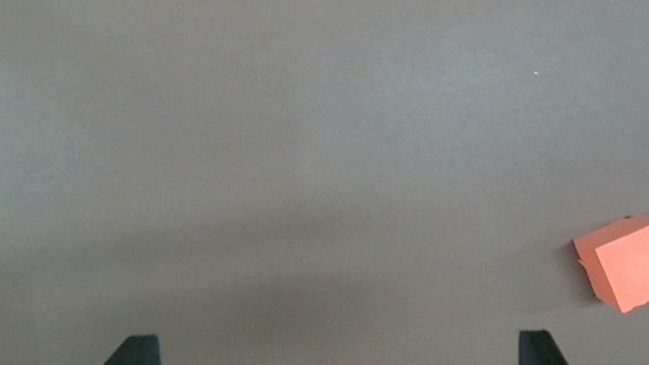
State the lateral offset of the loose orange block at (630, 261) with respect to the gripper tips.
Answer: Right: 22.2 centimetres
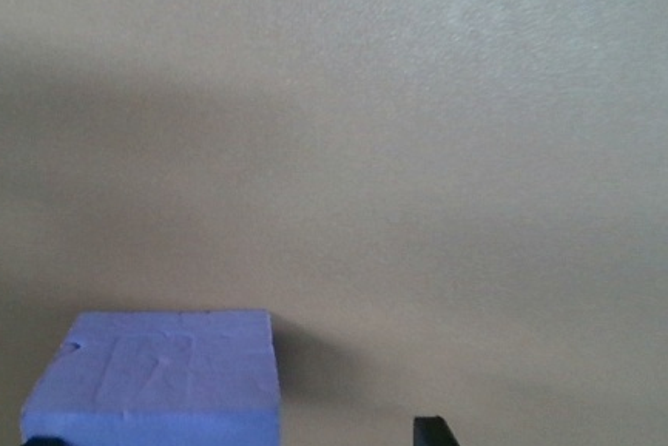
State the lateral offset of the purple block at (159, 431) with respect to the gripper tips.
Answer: Left: 1.7 centimetres
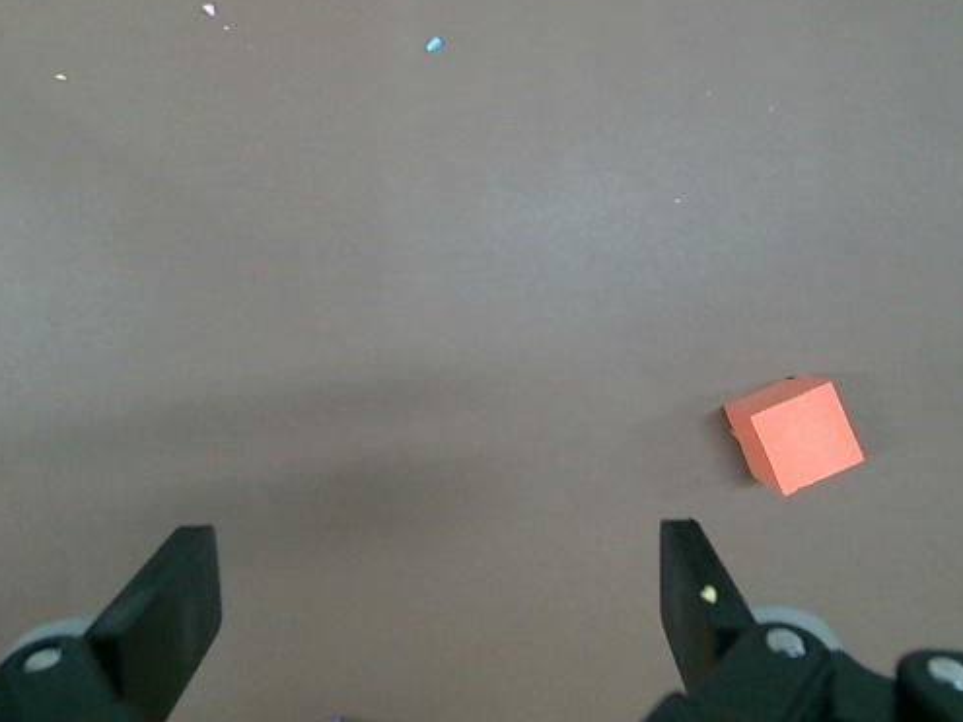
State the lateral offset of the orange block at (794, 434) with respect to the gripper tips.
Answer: Right: 22.0 centimetres
